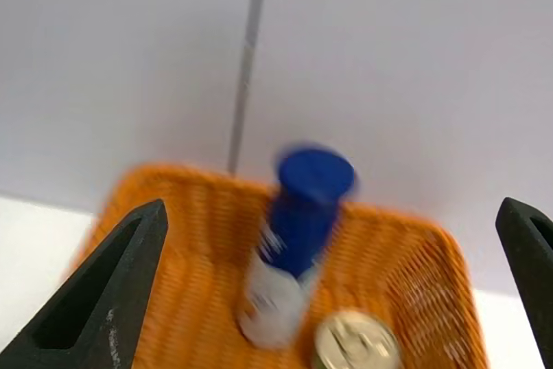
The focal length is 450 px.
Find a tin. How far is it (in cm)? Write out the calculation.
Location: (357, 359)
Opposite edges: (315, 350), (400, 359)
Size in the image = √((400 − 315)² + (359 − 350)²) = 85 px
Physical size ≈ 6.8 cm
Distance = focal length × physical size / size in the image = 450 × 6.8 / 85 = 36.0 cm
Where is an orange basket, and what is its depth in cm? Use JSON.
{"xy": [393, 273], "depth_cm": 43.2}
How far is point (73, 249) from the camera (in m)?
0.43
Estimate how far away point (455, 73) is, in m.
0.33
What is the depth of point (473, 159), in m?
0.37
